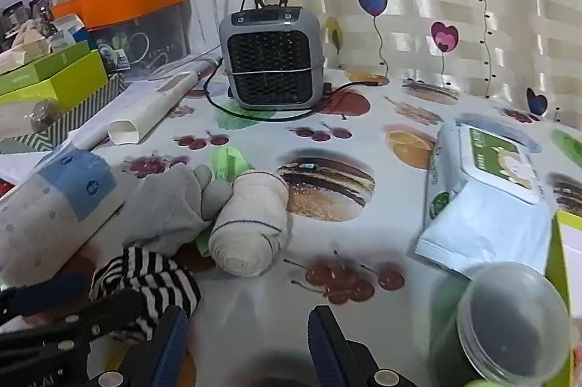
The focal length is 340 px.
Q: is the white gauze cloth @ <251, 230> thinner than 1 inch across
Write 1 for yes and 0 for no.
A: 0
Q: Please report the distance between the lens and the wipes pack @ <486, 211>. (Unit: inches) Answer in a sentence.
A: I'd estimate 6.7 inches.
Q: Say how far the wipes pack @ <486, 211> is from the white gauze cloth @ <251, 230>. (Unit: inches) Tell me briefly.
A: About 6.1 inches, straight-line.
